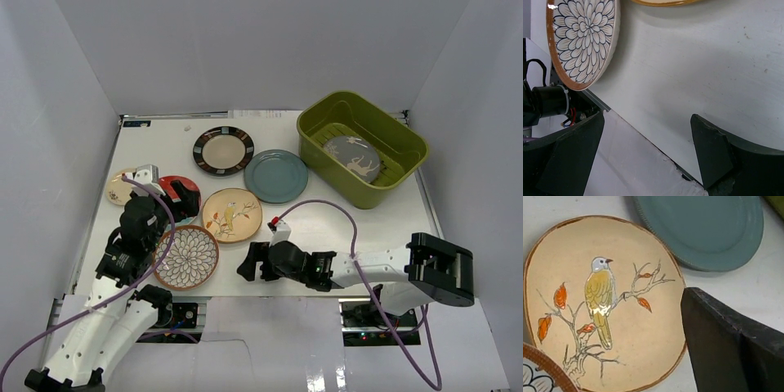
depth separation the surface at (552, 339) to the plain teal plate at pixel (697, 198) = 15.5 centimeters
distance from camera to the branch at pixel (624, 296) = 40.5 centimeters
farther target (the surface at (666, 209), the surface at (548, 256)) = the surface at (666, 209)
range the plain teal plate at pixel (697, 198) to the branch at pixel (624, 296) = 19.6 centimeters
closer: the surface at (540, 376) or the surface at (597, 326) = the surface at (540, 376)
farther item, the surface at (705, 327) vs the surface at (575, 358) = the surface at (575, 358)
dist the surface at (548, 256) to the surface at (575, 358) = 11.0 centimeters
